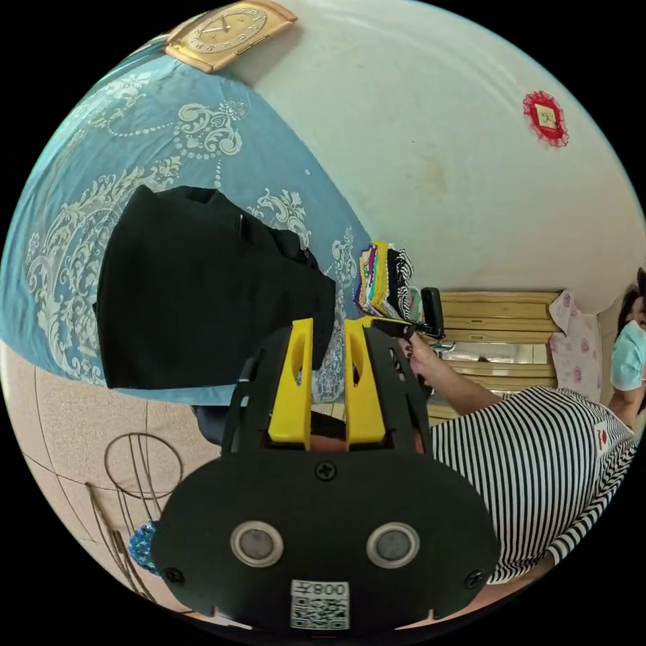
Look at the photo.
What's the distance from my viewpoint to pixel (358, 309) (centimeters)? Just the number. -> 91.0
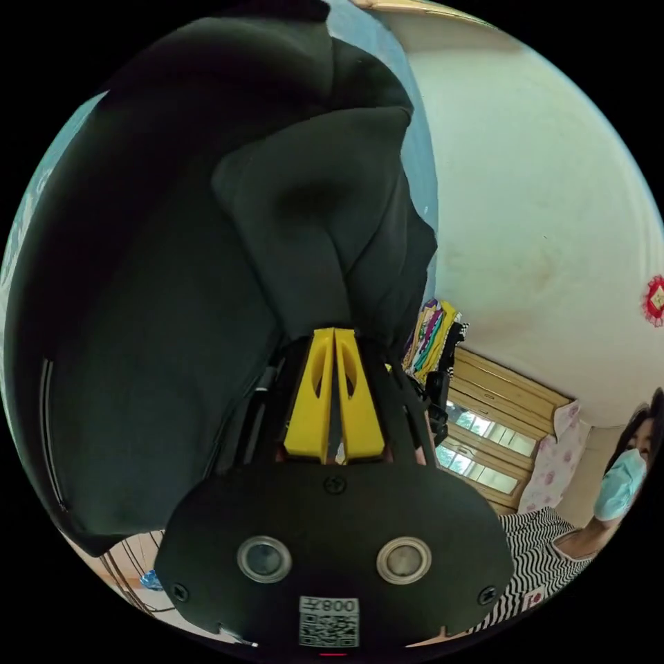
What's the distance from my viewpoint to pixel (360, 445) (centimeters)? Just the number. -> 6.4
